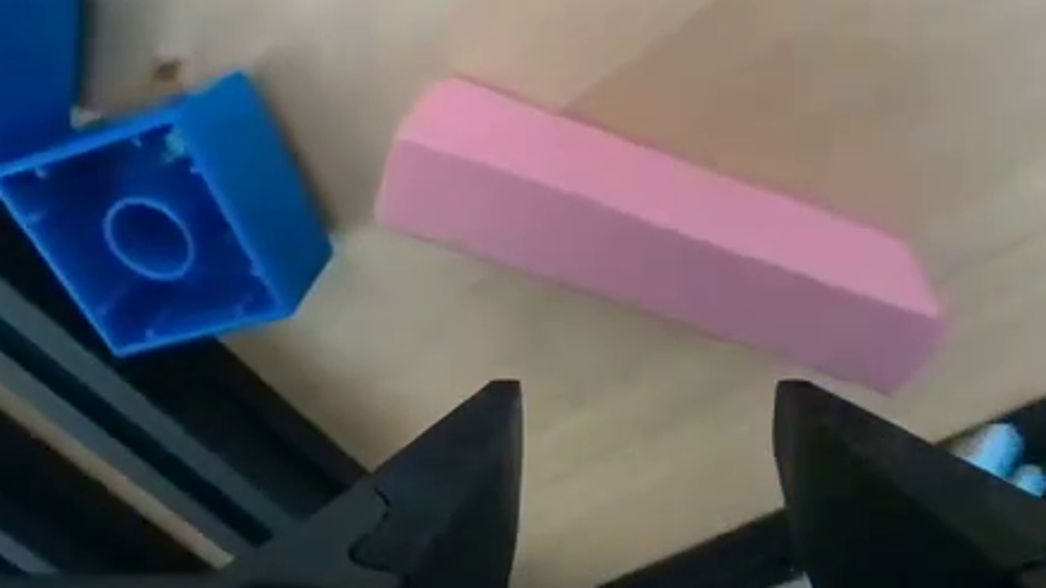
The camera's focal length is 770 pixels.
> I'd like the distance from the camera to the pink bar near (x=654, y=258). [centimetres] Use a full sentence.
Looking through the camera, the pink bar near (x=654, y=258) is about 10.3 cm away.
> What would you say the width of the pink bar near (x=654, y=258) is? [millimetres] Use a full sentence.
The real width of the pink bar near (x=654, y=258) is roughly 23 mm.
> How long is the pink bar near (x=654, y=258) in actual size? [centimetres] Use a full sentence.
Measured end to end, the pink bar near (x=654, y=258) is approximately 7.6 cm.
